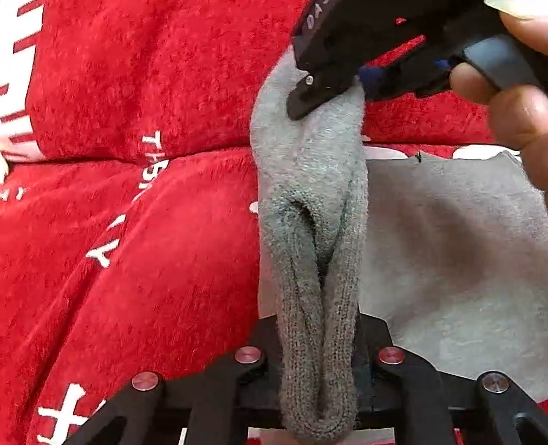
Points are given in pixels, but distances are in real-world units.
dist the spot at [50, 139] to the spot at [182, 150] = 193 millimeters
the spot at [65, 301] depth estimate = 263 millimeters
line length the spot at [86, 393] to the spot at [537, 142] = 296 millimeters
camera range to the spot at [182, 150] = 407 millimeters
